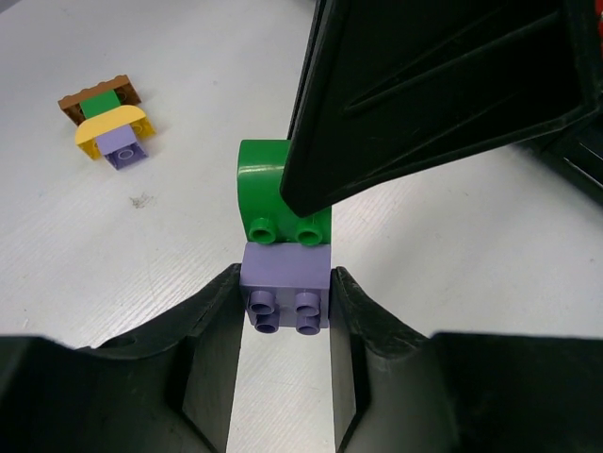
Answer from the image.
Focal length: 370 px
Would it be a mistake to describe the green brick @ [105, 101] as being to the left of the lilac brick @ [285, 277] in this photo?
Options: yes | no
no
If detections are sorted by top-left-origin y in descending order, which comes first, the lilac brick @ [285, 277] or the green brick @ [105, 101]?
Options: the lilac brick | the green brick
the lilac brick
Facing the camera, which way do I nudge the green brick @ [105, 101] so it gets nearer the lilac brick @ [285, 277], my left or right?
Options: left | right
left
